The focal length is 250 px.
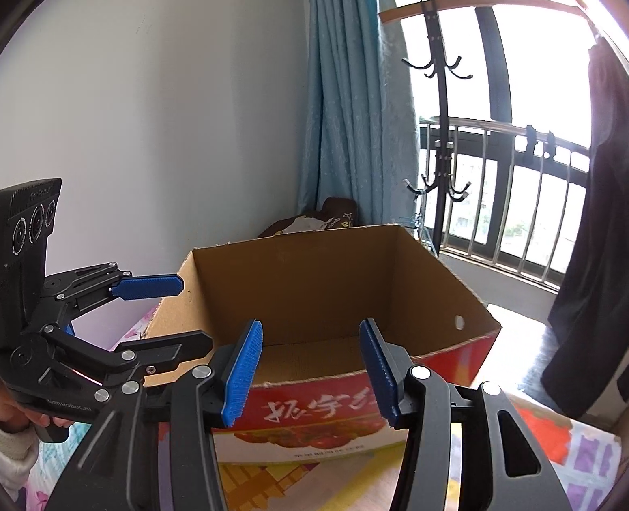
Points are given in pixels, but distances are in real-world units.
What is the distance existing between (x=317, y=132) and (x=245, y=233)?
59.7cm

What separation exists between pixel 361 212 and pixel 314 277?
0.746m

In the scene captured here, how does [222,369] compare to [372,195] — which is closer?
[222,369]

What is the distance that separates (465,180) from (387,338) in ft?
2.735

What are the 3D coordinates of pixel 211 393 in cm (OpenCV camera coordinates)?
(-3.4, 4.6, 6.8)

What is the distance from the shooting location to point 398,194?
0.912 meters

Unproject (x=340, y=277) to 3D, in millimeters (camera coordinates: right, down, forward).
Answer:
(40, 33, 378)

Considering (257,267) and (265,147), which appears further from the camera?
(265,147)

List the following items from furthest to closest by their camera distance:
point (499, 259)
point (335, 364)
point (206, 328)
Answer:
point (499, 259)
point (335, 364)
point (206, 328)

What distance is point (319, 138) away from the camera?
44.31 inches

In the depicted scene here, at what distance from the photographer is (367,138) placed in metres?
0.901

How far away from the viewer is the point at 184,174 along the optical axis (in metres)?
0.833

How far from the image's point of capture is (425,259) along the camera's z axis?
0.937 feet

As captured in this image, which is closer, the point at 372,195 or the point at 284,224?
the point at 372,195

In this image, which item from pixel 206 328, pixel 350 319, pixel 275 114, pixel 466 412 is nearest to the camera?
pixel 466 412

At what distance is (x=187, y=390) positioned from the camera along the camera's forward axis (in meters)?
0.064

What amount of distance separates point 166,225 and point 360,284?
797mm

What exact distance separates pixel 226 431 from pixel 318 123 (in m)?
1.207

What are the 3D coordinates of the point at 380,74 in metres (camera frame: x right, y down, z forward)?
(0.249, -0.677, 0.730)

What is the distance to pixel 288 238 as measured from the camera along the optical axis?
0.341 metres

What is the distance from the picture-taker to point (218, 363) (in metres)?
0.082

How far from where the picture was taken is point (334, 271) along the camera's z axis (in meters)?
0.373

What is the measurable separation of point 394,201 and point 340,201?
25.5cm
